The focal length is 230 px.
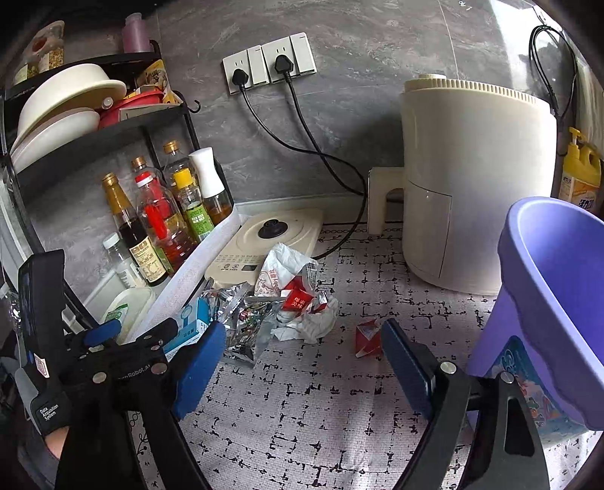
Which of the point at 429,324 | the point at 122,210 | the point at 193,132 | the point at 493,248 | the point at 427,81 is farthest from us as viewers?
the point at 193,132

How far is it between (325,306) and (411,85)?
0.888ft

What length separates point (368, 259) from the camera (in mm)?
355

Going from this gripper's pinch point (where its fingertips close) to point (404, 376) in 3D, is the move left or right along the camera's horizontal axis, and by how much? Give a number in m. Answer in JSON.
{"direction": "right", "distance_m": 0.041}

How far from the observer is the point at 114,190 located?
1.014 ft

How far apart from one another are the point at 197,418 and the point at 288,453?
0.108 meters

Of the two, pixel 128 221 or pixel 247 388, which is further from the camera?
pixel 128 221

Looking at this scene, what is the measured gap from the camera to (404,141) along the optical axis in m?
0.228

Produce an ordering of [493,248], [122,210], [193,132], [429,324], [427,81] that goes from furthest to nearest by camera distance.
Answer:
[193,132]
[122,210]
[429,324]
[493,248]
[427,81]

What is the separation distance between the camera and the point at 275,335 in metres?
0.255

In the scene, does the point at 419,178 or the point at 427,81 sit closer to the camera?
the point at 427,81

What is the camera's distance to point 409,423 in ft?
0.507

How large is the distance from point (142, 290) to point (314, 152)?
0.423 metres

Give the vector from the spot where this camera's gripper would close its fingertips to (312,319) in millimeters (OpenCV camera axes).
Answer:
(10, 32, 127)

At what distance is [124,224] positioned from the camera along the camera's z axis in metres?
0.342

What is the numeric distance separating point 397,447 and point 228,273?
1.061 ft

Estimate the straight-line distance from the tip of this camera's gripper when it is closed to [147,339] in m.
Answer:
0.118

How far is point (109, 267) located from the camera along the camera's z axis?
1.292ft

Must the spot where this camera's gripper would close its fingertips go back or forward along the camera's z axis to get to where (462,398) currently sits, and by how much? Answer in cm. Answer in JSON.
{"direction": "back", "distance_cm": 7.8}

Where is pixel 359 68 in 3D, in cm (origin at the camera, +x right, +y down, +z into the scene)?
(10.0, -32.9, 29.0)

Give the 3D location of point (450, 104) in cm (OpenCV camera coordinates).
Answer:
(13.2, -13.7, 13.9)

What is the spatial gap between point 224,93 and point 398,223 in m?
0.443

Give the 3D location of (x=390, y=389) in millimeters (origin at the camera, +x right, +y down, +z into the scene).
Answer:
(86, 128, 188)

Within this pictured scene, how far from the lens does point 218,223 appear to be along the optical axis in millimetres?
472

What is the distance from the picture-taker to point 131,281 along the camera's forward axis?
15.46 inches

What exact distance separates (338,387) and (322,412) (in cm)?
3.1

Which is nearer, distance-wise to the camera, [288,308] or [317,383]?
[317,383]
